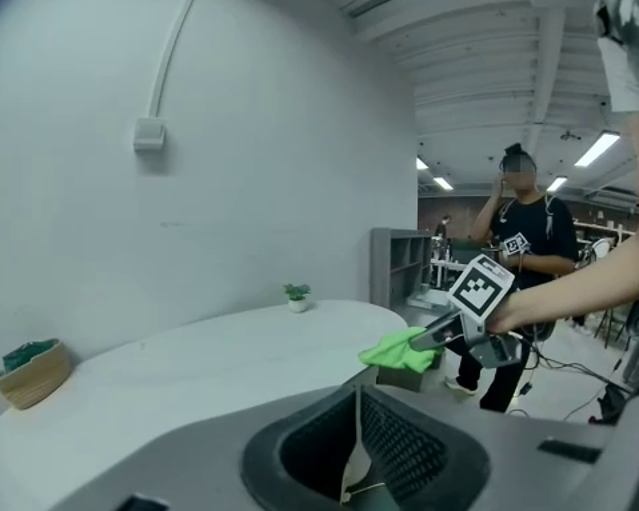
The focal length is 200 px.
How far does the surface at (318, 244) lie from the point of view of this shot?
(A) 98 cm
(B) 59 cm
A
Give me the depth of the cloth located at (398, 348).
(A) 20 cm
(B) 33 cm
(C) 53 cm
B
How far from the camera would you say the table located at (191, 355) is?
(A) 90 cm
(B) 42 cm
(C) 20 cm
B
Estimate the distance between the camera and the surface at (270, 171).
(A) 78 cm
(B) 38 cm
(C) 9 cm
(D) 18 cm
A
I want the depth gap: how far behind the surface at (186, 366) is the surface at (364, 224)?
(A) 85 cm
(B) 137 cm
A
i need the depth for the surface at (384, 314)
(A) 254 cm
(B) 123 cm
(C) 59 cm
C
